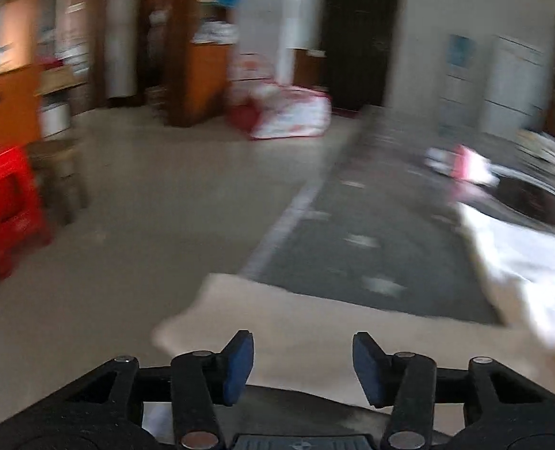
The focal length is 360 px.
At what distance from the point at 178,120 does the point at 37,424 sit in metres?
3.507

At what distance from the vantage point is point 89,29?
3613 millimetres

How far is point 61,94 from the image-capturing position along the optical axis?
10.188 ft

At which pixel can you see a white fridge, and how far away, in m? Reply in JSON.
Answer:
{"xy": [508, 85], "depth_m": 3.182}

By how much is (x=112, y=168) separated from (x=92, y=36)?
2751 millimetres

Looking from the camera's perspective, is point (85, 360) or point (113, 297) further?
point (113, 297)

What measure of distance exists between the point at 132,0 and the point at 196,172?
308.5cm

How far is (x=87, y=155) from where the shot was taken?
2.560 metres

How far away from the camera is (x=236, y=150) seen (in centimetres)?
270.6

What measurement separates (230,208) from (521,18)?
13.973 ft

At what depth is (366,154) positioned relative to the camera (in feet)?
1.903

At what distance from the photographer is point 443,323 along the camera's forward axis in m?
0.230

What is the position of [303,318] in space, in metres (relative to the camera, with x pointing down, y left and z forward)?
(0.062, -0.017, 0.229)

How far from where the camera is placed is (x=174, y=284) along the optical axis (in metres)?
1.294

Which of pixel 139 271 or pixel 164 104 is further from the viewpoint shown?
pixel 164 104

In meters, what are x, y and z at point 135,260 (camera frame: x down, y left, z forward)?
(0.141, 0.605, 1.410)

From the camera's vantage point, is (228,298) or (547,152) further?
(547,152)

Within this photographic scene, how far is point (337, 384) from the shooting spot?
0.185m
